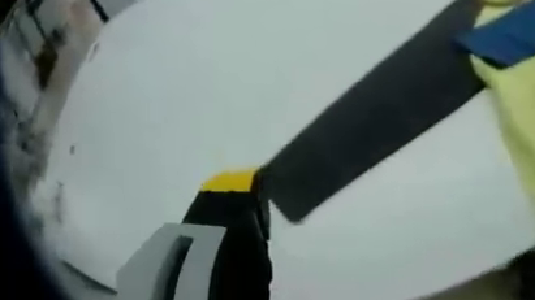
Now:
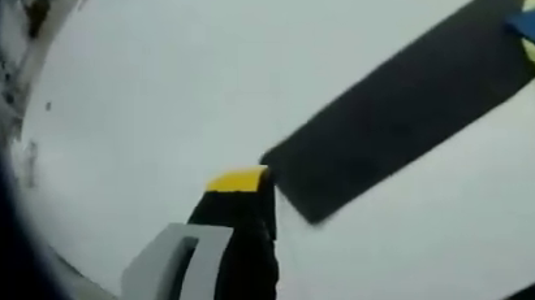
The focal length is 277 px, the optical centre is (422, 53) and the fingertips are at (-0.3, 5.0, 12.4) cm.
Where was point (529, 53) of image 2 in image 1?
[475, 68]
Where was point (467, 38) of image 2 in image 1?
[420, 60]
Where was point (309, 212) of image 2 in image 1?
[293, 214]
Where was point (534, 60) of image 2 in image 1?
[480, 74]
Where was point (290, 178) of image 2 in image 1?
[279, 188]
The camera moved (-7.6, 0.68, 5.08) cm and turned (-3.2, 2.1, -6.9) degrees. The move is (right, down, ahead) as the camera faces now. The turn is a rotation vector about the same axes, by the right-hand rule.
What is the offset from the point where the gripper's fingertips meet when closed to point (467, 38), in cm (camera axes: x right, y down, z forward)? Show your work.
In image 1: (420, 60)
Lens distortion: small
With the camera's turn undone = (420, 60) rotated by (3.2, -2.1, 6.9) degrees = (410, 44)
Shift in x = 410 - 467 = -57 px
Pixels from centre = 410 - 422 = -12 px
Depth = (focal length · move right - pixels from centre · move ahead) / shift = (277 · (-7.6) - (-12) · 5.08) / (-57) = (-2105.2 - (-60.96)) / (-57) = -2044.24 / (-57) = 35.9 cm
Right of the camera ≈ 6.0 cm
Down from the camera ≈ -1.9 cm
Offset = (right, down, depth) - fingertips = (6.0, -1.9, 35.9) - (-0.3, 5.0, 12.4) = (6.3, -6.9, 23.5) cm
Between the fingers? no
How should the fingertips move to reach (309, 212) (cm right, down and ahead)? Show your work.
In image 1: (293, 214)
Lens distortion: too large to triangulate
Depth by eye ≈ 19.8 cm
Right of the camera ≈ -9.9 cm
Down from the camera ≈ 14.0 cm
Offset = (right, down, depth) - fingertips = (-9.9, 14.0, 19.8) - (-0.3, 5.0, 12.4) = (-9.6, 9.0, 7.4) cm
Between the fingers? no
